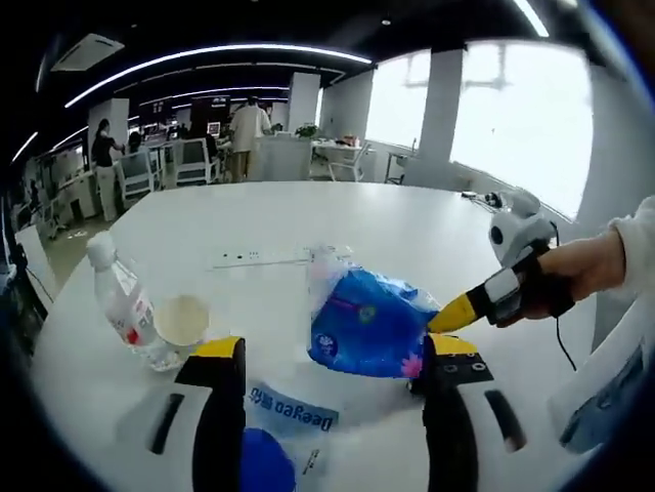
Could you estimate how far pixel column 395, row 361 is from the camera? Roughly is fine.
Approx. 154 millimetres
Could you estimate how far pixel column 246, row 110 is from the camera? Roughly is fine.
Approx. 2039 millimetres
Could you estimate how far the paper cup at column 182, row 321 is from the camera? Roughly is fine.
Approx. 169 millimetres
Could you estimate how far the blue tissue pack at column 370, row 323 is from the camera? Roughly is fine.
Approx. 156 millimetres
Could you estimate how far the white worktop at column 337, row 219 is from the camera? Roughly is fine.
Approx. 619 millimetres
Could you estimate how far pixel column 369, row 216 is from the camera? Roughly is fine.
Approx. 666 millimetres
How far is the paper cup at column 182, row 321 from the blue tissue pack at column 370, row 323? Roughly is fine.
Approx. 183 millimetres
